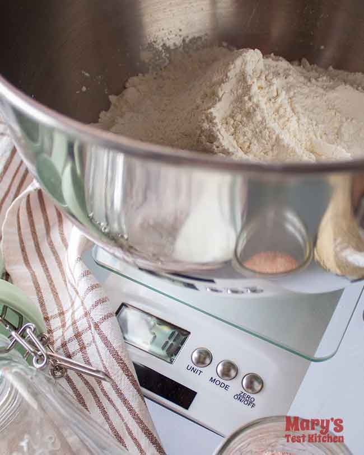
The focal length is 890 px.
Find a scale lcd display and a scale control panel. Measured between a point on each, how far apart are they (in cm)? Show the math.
Scale lcd display: pixel (151, 333), depth ≈ 61.1 cm
Scale control panel: pixel (205, 364), depth ≈ 59.3 cm
Offset in the image plane ≈ 4.1 cm
Depth offset = 61.1 − 59.3 = 1.8 cm
Total distance = √(offset in the image plane² + depth offset²) = √(4.1² + 1.8²) = 4.5 cm
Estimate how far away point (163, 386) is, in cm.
59.4
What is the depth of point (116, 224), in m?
0.485
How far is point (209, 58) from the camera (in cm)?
70.8
